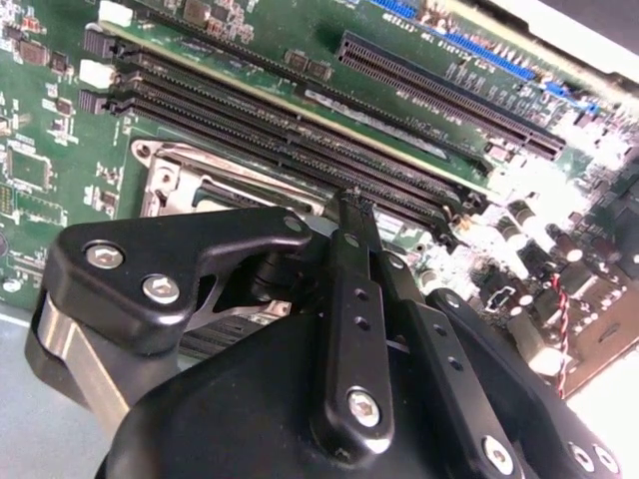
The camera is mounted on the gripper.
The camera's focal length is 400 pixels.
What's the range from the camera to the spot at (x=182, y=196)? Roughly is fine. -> 6 in.
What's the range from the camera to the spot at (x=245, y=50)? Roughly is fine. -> 5 in.
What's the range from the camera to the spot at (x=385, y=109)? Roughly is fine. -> 6 in.
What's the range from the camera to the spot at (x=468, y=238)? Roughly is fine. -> 6 in.
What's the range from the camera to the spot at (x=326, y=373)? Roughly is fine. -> 3 in.
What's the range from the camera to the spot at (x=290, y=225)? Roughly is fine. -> 4 in.
